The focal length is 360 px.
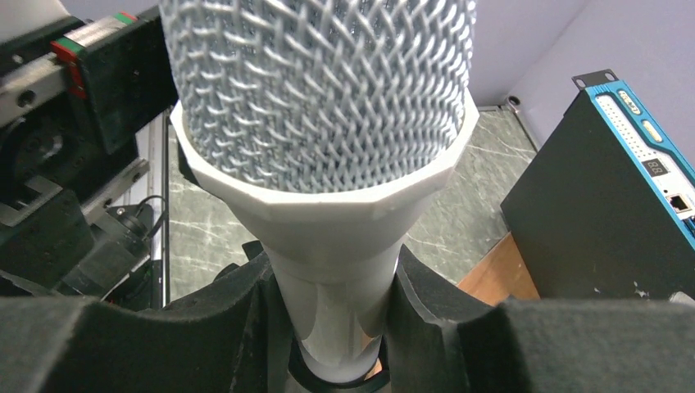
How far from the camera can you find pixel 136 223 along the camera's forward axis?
36.0 cm

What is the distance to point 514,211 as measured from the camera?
564 mm

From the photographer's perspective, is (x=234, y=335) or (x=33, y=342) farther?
(x=234, y=335)

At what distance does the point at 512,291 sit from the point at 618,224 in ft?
0.731

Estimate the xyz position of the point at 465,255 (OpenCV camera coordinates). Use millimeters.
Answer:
(180, 96, 570)

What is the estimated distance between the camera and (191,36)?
2.10 inches

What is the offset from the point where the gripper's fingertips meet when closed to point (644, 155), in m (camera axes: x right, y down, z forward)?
(0.271, -0.055, 0.172)

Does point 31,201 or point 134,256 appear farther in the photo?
point 134,256

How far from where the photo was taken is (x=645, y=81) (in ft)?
1.773

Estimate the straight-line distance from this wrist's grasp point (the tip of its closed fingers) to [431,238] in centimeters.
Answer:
44.5

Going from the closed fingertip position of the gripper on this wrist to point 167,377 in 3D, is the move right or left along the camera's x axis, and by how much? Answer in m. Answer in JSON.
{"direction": "left", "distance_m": 0.021}

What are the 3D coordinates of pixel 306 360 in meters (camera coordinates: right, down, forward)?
(-0.016, 0.056, 0.119)

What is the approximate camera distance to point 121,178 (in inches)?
7.04

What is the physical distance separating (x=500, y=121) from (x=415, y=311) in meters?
0.766

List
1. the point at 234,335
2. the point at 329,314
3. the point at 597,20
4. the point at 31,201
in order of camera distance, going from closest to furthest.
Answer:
the point at 234,335 → the point at 329,314 → the point at 31,201 → the point at 597,20

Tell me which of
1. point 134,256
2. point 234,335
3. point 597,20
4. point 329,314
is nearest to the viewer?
point 234,335

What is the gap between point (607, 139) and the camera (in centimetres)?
34.2

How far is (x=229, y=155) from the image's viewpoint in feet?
0.199

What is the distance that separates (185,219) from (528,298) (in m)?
0.520

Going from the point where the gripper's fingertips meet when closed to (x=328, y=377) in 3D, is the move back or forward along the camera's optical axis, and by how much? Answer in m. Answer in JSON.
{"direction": "back", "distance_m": 0.028}

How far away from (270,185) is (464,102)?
40 millimetres

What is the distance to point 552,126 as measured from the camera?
0.707m

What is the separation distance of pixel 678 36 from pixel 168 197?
758 millimetres

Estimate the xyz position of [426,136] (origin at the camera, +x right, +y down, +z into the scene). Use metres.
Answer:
(0.013, -0.010, 0.062)

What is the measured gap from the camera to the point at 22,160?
12.4cm

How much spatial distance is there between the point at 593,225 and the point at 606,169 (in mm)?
71
